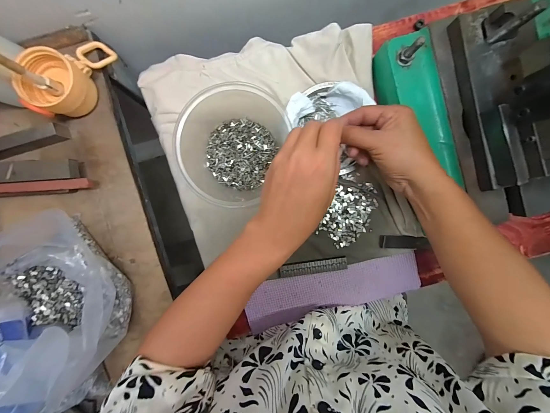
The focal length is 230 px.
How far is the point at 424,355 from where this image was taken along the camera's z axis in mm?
281

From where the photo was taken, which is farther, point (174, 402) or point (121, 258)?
point (121, 258)

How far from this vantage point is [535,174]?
10.01 inches

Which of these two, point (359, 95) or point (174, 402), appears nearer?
point (174, 402)

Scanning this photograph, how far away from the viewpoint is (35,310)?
0.969 feet

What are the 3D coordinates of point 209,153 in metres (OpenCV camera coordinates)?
(-0.094, -0.076, 0.335)

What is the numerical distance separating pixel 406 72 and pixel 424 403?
35.6 cm

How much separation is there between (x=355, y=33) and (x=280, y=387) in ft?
1.402

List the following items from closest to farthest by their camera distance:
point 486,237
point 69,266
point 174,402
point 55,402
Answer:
1. point 174,402
2. point 486,237
3. point 69,266
4. point 55,402

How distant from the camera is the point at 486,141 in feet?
0.870

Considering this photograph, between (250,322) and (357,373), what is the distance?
0.563 feet

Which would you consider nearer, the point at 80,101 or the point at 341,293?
the point at 80,101

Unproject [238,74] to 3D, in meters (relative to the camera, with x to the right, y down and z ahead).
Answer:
(-0.054, -0.194, 0.346)

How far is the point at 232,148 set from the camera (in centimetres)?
32.8

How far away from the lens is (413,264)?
35.7cm

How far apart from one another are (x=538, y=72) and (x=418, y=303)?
45.04 inches

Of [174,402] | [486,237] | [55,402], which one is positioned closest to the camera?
[174,402]

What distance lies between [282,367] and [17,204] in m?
0.393

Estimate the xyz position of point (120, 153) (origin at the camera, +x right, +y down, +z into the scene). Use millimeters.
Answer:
(-208, -72, 317)

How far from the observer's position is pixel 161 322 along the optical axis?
0.246 m

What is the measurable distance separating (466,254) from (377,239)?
11.3 cm

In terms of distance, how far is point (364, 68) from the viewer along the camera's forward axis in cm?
32.6

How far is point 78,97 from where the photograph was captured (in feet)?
0.902
